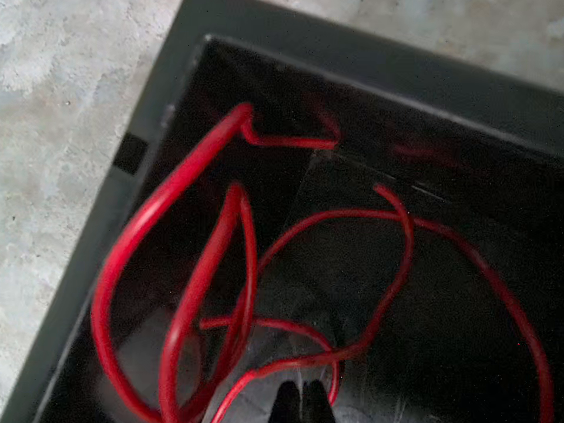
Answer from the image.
Operator: How much distance lies between the point at (43, 155) and the point at (232, 42), point to point? Use centimeters.
Robot: 16.5
Operator: Find how much deeper the point at (437, 210) is than the point at (232, 42) in this image. Use centimeters.
Robot: 5.4
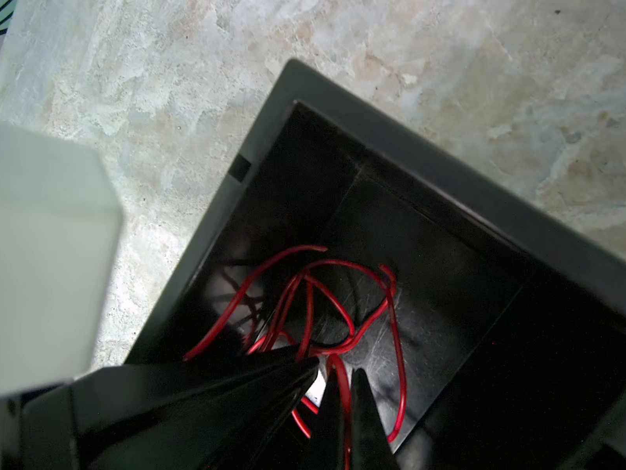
Operator: How much distance lies between the point at (101, 31) and the point at (244, 273), point to point? Use centimeters.
Robot: 26.2
Operator: Find how much deeper the point at (101, 31) is than the point at (381, 450) in this image. Use centimeters.
Robot: 18.1
